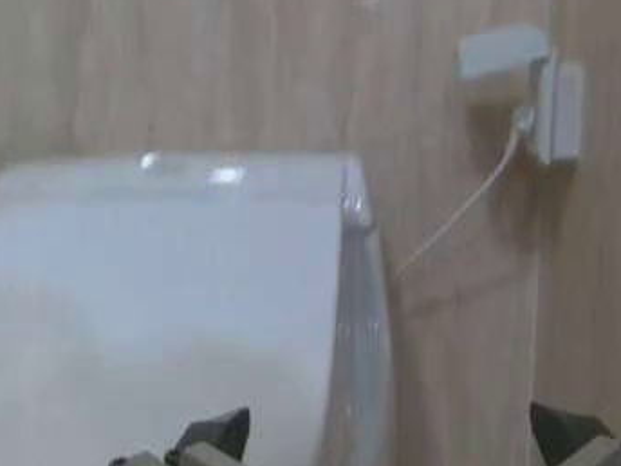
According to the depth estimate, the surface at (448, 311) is 29.4 inches from the camera.
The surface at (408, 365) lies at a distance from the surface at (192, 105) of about 14.7 inches.
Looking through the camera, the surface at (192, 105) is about 29.8 inches away.
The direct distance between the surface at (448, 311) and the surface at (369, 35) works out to 11.2 inches.
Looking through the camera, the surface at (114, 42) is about 29.9 inches away.
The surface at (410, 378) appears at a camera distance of 29.6 inches.
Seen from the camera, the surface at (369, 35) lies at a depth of 29.2 inches.
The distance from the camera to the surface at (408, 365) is 29.6 inches.
